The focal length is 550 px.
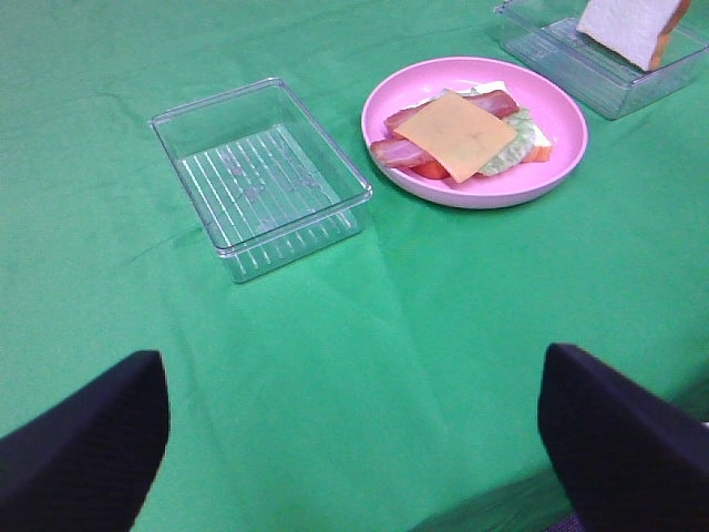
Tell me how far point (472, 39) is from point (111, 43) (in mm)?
446

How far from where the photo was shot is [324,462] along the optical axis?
1.140ft

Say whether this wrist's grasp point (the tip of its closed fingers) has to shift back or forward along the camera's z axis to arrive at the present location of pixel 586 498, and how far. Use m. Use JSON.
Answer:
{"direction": "back", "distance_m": 0.019}

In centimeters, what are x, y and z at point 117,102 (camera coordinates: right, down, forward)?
(-25.6, -15.2, 60.3)

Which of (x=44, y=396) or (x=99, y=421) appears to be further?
(x=44, y=396)

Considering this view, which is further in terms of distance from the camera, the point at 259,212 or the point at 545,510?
the point at 259,212

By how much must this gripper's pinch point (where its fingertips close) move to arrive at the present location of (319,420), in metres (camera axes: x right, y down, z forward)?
(-0.022, 0.087, 0.244)

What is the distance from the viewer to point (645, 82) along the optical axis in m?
0.545

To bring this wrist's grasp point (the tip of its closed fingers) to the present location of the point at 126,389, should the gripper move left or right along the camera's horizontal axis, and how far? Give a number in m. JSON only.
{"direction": "left", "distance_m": 0.041}

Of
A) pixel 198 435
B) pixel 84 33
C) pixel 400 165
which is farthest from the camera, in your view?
pixel 84 33

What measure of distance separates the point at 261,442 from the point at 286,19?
554 millimetres

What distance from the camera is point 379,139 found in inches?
20.97

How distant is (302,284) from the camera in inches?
17.24

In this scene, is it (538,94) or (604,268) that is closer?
(604,268)

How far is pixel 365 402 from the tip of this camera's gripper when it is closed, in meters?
0.264

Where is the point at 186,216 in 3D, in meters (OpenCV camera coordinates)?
(-0.148, -0.022, 0.488)

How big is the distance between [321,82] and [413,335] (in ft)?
1.117

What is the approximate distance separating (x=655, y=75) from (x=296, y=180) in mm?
369

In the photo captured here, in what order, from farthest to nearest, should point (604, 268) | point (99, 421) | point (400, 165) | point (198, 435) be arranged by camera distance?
point (400, 165), point (604, 268), point (198, 435), point (99, 421)

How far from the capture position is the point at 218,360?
1.295 ft

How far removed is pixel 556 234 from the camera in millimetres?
467

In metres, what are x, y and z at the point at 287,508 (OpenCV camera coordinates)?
(-0.039, 0.160, 0.331)

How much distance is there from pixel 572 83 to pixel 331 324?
38.8 cm

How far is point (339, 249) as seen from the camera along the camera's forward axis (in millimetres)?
460

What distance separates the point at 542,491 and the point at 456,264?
17.3 centimetres

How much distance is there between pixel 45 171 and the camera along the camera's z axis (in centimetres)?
53.2

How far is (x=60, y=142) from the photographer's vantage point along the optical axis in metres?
0.561
